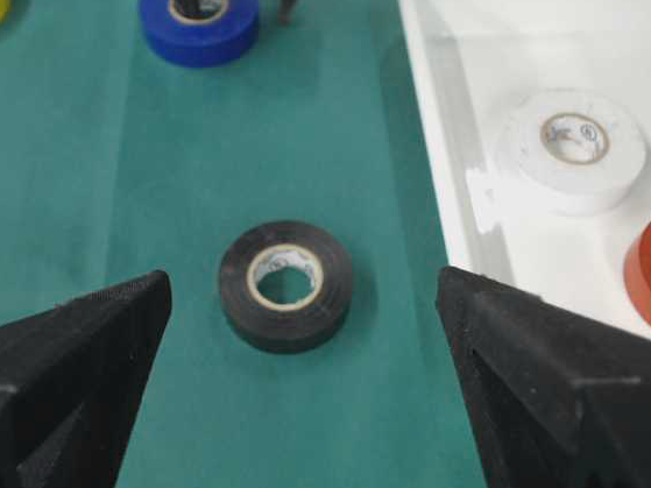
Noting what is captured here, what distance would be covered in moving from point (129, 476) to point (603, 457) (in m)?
0.288

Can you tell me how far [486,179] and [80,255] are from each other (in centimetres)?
22.5

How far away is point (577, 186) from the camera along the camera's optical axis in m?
0.402

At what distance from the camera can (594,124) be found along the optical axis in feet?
1.400

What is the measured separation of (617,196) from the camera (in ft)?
1.334

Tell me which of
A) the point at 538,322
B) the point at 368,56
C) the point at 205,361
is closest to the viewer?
the point at 538,322

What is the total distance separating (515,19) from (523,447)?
41.2cm

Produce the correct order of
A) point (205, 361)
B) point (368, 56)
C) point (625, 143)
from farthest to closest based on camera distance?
point (368, 56) → point (625, 143) → point (205, 361)

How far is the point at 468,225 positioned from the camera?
39.4 centimetres

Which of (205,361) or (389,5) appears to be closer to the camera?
(205,361)

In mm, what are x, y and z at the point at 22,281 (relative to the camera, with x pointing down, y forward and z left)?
(19, 387, 156)

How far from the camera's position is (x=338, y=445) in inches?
13.59

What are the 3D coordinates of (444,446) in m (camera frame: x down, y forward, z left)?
(0.093, 0.346, -0.055)

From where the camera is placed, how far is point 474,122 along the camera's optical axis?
45.0 centimetres

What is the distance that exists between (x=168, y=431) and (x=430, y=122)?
20.6 centimetres

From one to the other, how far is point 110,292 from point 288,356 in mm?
240

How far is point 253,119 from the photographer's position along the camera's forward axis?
0.451m

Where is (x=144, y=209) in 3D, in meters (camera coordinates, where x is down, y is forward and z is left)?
(-0.019, 0.414, 0.099)

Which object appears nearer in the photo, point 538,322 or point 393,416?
point 538,322

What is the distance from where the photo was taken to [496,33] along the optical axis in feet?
1.600

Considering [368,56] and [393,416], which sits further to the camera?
[368,56]

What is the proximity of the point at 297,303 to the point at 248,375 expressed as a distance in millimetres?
42

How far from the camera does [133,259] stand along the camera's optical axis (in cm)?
39.6
